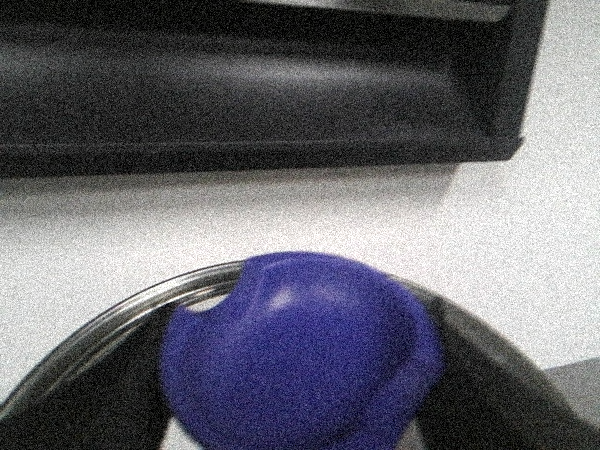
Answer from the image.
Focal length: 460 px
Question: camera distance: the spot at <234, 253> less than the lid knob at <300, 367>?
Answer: no

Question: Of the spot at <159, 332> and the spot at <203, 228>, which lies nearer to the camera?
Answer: the spot at <159, 332>

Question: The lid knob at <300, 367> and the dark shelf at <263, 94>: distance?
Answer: about 29.0 centimeters

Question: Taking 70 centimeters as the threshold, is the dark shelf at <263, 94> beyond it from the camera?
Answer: no

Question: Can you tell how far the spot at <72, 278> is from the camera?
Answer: about 38.3 centimeters

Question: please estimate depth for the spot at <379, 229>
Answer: about 46.4 centimeters

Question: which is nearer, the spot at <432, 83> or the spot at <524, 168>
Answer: the spot at <432, 83>

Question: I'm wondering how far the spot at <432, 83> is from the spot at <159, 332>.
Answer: about 38.3 centimeters

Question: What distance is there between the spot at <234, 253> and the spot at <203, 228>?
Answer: about 3.7 centimeters

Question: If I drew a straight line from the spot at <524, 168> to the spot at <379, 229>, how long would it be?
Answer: about 17.6 centimeters

